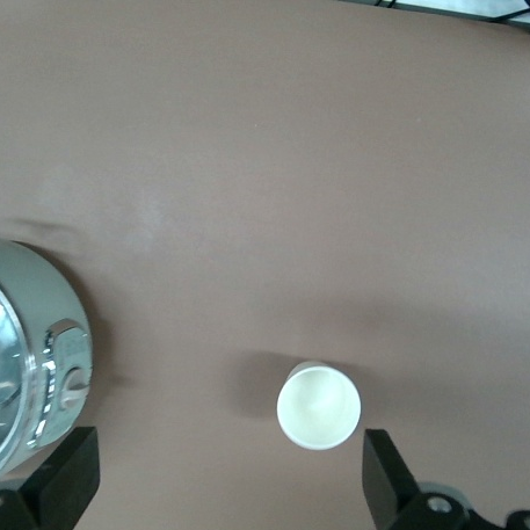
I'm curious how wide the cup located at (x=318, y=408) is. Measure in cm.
Approx. 7.5 cm
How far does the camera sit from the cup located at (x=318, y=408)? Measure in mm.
Approx. 422 mm
